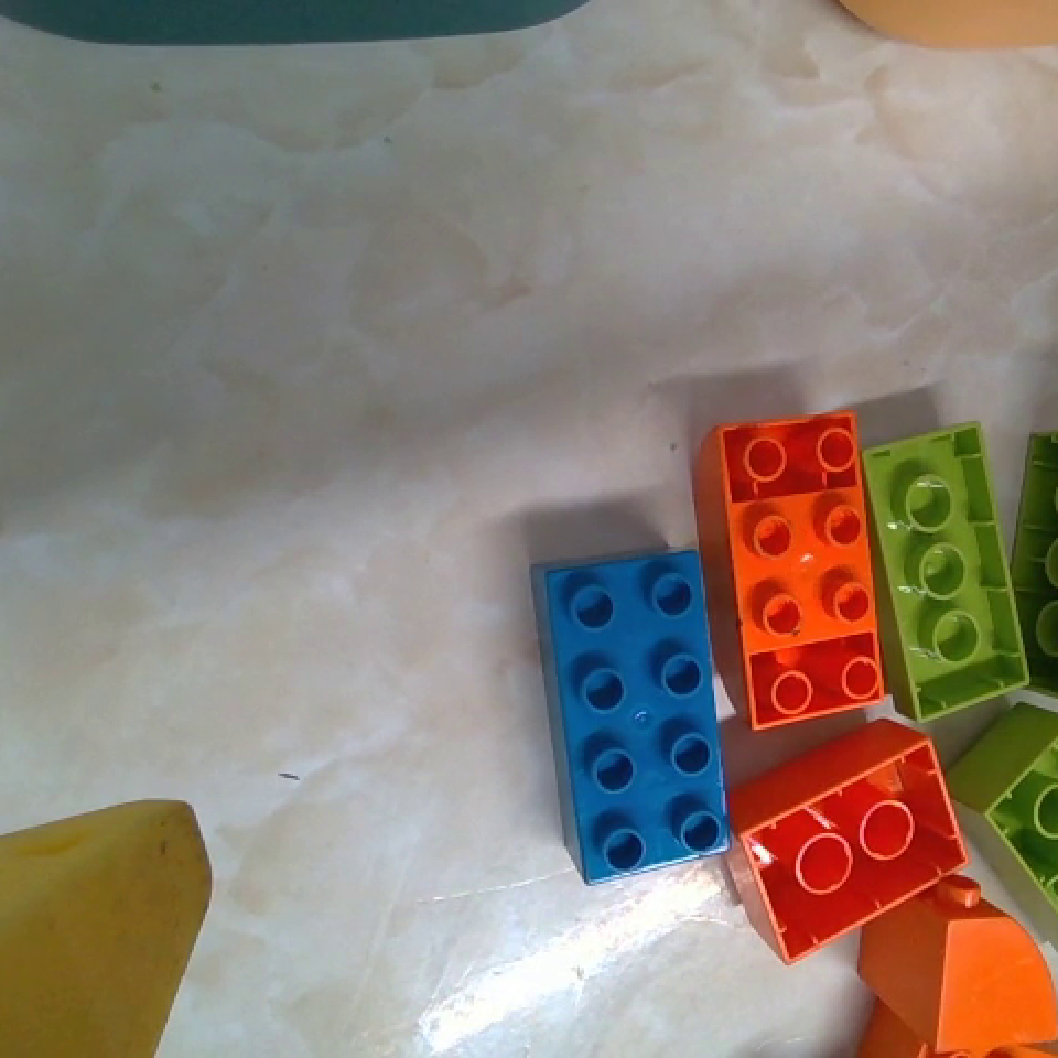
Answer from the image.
Would shifting the blue lego located at x=624, y=633 a little to the left in the picture bring it closer to the stubby green plastic neighbour brick located at x=951, y=640 there?
=> no
If the blue lego located at x=624, y=633 and the stubby green plastic neighbour brick located at x=951, y=640 traded places, would the stubby green plastic neighbour brick located at x=951, y=640 then be on the right or left of the blue lego located at x=624, y=633 in the photo?
=> left
